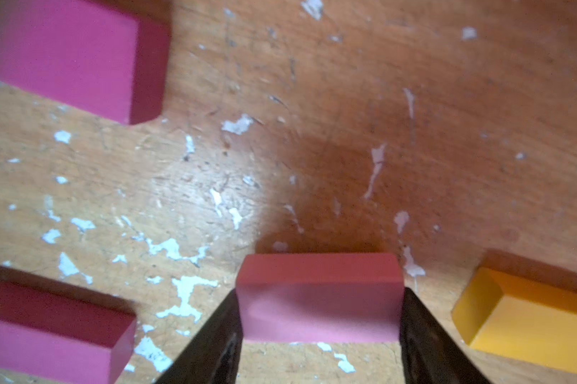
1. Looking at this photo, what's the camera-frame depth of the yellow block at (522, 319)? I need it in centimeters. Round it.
10cm
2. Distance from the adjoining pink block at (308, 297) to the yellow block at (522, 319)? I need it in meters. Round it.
0.09m
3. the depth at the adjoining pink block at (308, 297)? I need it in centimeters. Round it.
9cm
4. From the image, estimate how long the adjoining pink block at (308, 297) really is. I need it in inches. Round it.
2in
